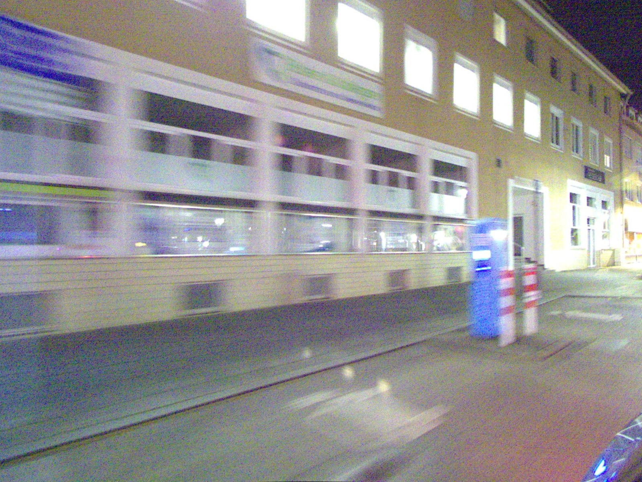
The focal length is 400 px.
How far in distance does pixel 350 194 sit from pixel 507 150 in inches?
345

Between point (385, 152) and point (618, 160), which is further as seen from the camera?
point (618, 160)

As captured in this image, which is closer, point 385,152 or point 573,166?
point 385,152

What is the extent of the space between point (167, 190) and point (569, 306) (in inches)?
352

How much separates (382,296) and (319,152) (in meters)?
4.61

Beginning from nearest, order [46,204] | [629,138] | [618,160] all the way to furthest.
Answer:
[46,204]
[618,160]
[629,138]

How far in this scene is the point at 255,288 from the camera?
847cm

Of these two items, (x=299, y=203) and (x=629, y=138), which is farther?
(x=629, y=138)

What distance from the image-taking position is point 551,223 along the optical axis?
18.5 m

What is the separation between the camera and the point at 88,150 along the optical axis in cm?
662

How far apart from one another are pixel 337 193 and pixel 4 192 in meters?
6.88

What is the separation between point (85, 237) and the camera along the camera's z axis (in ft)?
21.5

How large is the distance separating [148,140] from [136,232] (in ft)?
16.3

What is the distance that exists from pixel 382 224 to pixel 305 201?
2746 millimetres

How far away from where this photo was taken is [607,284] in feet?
43.0

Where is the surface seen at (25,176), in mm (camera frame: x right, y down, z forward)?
(-4574, -956, 6017)

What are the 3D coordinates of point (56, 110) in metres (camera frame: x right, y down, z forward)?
(-2.30, -1.09, 3.39)

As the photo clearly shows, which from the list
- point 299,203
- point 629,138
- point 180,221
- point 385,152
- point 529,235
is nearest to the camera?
point 180,221

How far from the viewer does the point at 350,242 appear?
34.3ft

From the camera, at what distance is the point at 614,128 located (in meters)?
24.8

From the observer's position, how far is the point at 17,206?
5.92m

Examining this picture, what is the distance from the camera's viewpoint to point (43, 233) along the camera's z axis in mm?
6092

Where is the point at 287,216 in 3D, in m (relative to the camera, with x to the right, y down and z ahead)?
(-0.78, -0.55, 9.25)
